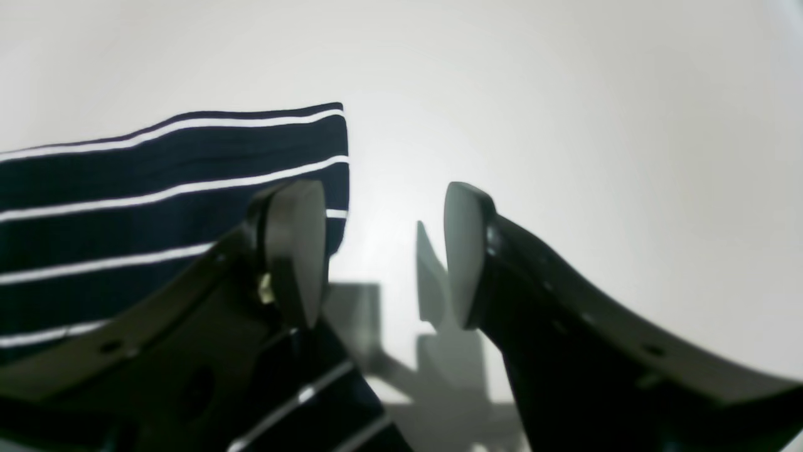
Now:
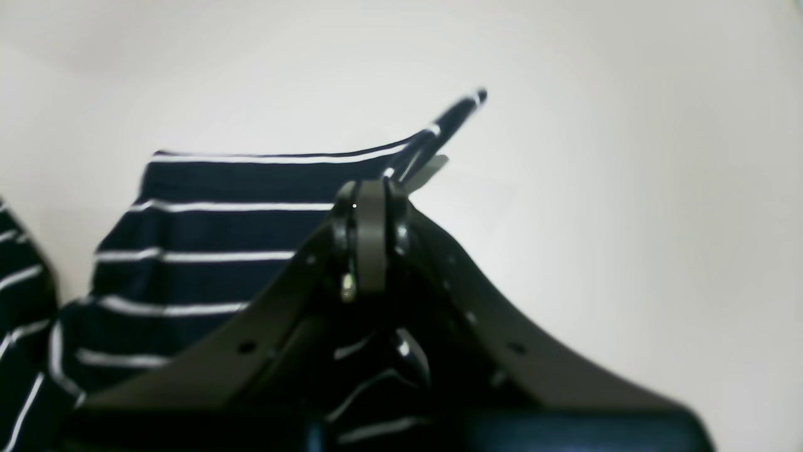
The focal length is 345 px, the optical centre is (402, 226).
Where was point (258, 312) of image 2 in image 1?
on the gripper
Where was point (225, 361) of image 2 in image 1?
on the gripper
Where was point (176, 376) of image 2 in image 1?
on the gripper
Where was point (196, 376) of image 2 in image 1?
on the gripper
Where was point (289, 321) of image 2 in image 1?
on the gripper
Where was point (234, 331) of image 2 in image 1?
on the gripper
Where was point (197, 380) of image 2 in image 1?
on the gripper
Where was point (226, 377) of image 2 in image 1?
on the gripper
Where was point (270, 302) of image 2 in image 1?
on the gripper
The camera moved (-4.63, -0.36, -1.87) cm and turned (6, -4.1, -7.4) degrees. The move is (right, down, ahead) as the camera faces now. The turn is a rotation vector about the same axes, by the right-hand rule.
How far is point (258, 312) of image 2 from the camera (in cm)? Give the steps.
In image 1: it moves with the camera, so can't triangulate
Estimated depth ≈ 6.8 cm
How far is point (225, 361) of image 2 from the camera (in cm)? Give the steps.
In image 1: it moves with the camera, so can't triangulate
Estimated depth ≈ 5.5 cm
